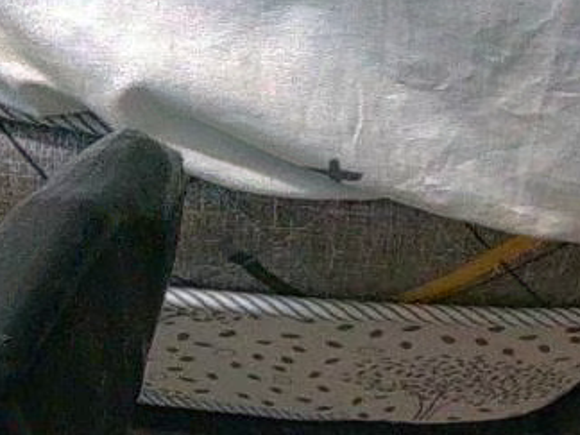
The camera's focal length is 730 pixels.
Any idea how far the surface at (215,272) is from the surface at (169,79)? Use inches. Tell me briefly. About 3.7 inches apart.
Is the camera closer to the surface at (38,230) than to the surface at (215,272)? Yes
Straight-line distance, the surface at (11,79) to the surface at (38,230)? Use inches. Tell me briefly. Best guess: 6.7 inches.
